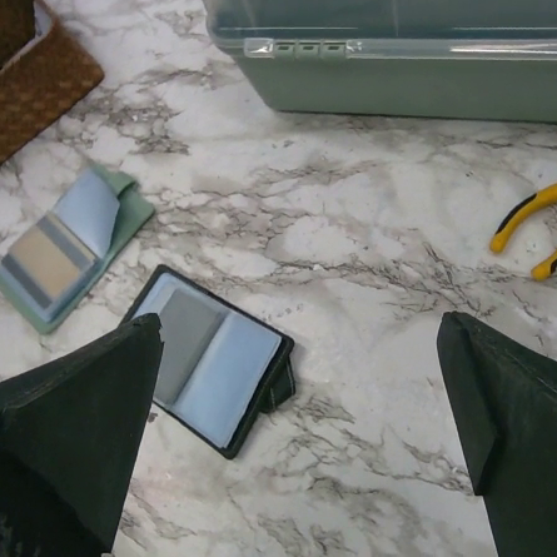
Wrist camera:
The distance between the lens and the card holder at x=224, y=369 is 39.6 centimeters.
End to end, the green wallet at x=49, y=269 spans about 16.7 centimeters.
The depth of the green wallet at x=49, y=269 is 46.8 centimeters.
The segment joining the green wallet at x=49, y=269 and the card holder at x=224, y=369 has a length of 21.2 centimeters.
